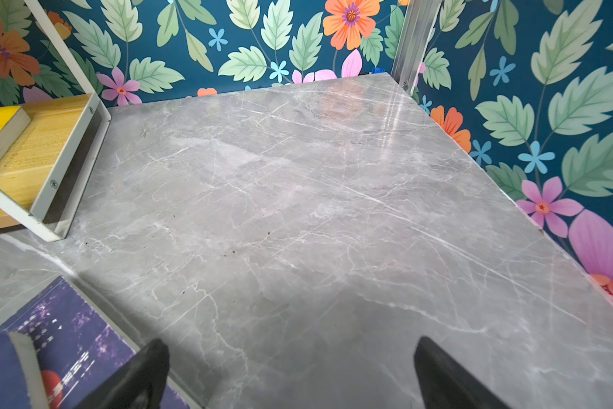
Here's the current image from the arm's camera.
(1) Suppose a toy car drives from the yellow-edged book @ 0,128 straight to the photo's right side. Does it have to cross the middle of the photo?
Solution: Yes.
(2) Does the yellow-edged book @ 0,128 fail to be farther from the camera than the navy book @ 81,346?
Solution: No.
